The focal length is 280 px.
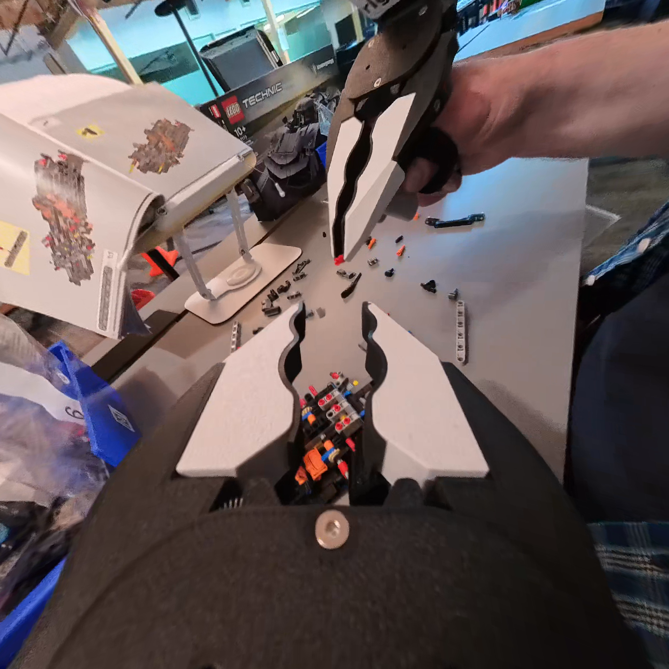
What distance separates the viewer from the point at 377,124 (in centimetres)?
18.1

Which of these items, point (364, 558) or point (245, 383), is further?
point (245, 383)

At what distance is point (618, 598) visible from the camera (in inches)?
5.50

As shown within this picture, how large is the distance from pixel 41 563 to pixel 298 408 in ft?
1.13

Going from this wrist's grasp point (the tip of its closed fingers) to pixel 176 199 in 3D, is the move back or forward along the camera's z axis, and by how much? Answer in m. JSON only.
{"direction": "forward", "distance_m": 0.233}

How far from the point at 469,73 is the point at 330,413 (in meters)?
0.27

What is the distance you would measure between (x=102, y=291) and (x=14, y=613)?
30.1cm

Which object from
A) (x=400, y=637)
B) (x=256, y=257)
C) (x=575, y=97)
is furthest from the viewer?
(x=256, y=257)

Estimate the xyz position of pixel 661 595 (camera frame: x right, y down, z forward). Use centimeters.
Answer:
(14.6, 11.6, 12.5)

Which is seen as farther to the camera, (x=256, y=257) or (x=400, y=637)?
(x=256, y=257)

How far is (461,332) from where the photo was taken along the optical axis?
11.47 inches

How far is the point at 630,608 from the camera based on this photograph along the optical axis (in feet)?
0.44

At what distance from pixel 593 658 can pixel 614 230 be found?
75.80 inches

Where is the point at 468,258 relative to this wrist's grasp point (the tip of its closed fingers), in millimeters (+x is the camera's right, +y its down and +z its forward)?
(180, -87, 226)

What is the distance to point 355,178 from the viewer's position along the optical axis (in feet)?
0.66

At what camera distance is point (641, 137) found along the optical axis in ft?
0.71

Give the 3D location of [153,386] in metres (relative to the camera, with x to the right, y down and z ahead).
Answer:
(-0.271, 0.078, 0.420)

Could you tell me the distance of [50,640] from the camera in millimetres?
41

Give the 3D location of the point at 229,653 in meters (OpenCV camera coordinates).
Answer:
(-0.014, 0.042, 0.037)

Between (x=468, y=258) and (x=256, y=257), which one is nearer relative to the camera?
(x=468, y=258)

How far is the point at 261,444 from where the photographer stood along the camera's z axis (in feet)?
0.22

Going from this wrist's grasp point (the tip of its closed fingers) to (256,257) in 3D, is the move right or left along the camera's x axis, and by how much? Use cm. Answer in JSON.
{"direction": "left", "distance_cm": 16.8}

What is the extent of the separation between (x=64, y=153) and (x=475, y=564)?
504mm

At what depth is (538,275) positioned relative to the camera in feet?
1.04

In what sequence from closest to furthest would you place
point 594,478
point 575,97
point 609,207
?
point 594,478
point 575,97
point 609,207

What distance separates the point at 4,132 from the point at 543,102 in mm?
537

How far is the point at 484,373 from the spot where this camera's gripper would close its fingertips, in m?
0.18
